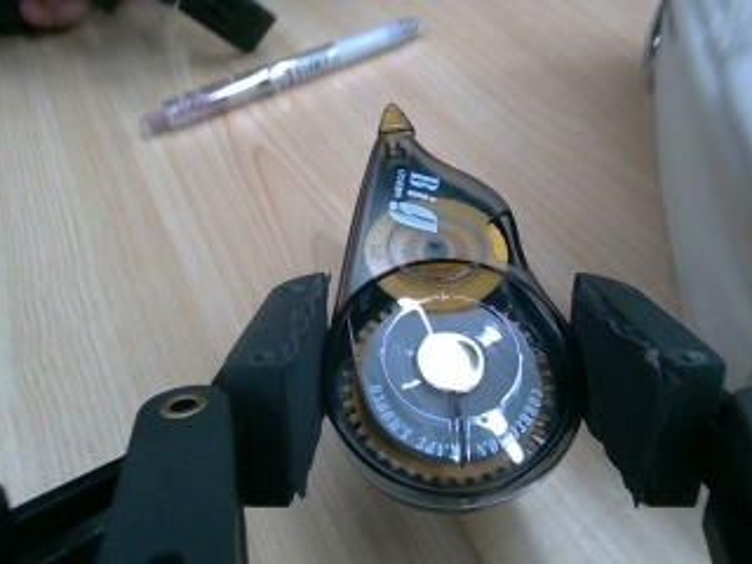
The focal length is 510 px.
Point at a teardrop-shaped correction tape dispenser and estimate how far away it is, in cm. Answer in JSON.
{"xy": [440, 341], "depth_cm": 8.9}
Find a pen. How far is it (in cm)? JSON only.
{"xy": [287, 74], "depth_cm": 23.6}
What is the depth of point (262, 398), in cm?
7.1
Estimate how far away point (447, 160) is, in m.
0.212
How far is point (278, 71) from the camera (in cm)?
23.4
